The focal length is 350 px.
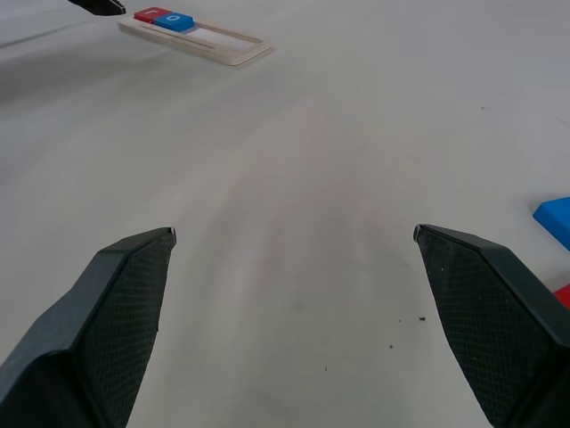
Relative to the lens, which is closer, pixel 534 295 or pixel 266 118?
pixel 534 295

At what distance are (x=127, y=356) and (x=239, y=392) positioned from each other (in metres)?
0.066

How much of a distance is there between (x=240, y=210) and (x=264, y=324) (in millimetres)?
63

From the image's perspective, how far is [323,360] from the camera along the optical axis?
0.131m

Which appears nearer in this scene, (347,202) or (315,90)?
(347,202)

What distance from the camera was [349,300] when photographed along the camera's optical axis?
148mm

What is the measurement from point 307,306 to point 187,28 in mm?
326

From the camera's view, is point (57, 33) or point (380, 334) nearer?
point (380, 334)

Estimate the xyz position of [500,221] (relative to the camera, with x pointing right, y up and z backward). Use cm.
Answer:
(11.4, -0.4, -18.1)

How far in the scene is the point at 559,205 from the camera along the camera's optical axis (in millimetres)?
179

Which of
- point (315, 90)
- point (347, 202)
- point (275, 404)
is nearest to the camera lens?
point (275, 404)

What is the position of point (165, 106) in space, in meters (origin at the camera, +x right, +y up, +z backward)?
(-0.085, 0.079, -0.258)

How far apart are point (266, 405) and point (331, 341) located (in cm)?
3.4

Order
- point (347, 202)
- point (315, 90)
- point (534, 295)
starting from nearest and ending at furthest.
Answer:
point (534, 295) < point (347, 202) < point (315, 90)

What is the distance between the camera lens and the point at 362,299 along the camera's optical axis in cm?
14.8

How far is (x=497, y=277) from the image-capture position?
0.220 ft

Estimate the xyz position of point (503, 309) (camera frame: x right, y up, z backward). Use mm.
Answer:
(42, -18, -65)

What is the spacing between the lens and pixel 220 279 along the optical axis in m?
0.156

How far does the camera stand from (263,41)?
1.124ft

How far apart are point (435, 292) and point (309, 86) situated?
22.6cm

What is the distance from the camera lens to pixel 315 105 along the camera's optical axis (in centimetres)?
26.0

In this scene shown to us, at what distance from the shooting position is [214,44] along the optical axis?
0.328m

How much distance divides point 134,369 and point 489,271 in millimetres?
74
